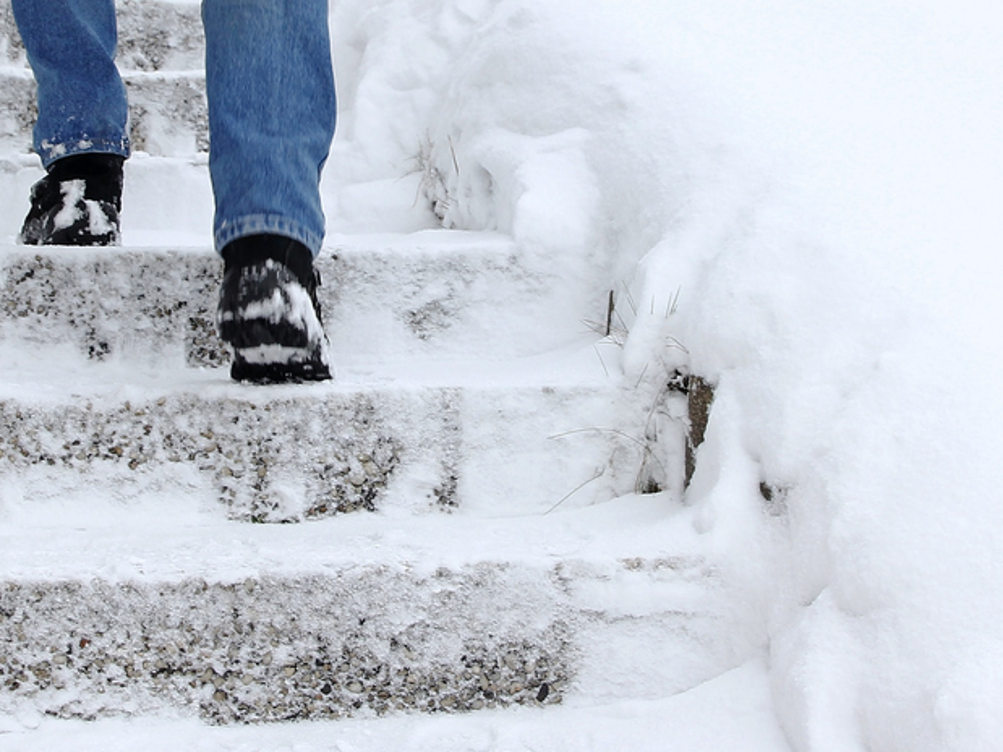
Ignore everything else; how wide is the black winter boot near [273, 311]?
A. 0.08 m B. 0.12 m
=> B. 0.12 m
